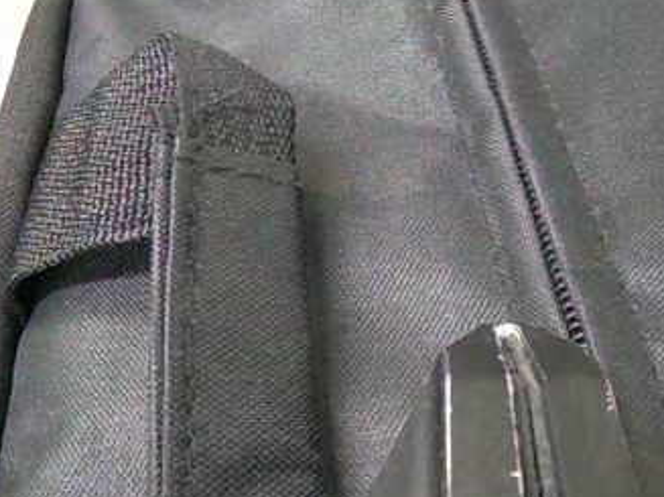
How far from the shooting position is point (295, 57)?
6.00 inches

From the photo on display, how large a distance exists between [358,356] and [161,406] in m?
0.029

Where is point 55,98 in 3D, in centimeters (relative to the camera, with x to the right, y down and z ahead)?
(-6.2, -3.4, 18.9)

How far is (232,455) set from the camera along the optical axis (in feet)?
0.301

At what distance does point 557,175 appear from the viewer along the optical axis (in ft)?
0.380

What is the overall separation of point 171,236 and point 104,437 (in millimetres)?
27

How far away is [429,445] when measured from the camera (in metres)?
0.068

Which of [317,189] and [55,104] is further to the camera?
[55,104]

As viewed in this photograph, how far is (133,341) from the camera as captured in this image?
0.371ft

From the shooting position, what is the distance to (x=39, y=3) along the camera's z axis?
0.210 metres

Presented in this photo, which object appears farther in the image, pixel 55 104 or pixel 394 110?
pixel 55 104

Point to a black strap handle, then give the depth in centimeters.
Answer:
(204, 406), 9.4 centimeters

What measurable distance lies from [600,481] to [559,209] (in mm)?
57

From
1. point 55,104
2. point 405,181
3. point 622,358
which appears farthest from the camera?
point 55,104

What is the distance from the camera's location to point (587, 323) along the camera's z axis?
0.328 ft

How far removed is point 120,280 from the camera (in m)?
0.120

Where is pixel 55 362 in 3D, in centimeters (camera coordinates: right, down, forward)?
(-3.9, 1.7, 11.9)

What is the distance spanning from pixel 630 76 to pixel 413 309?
0.053m
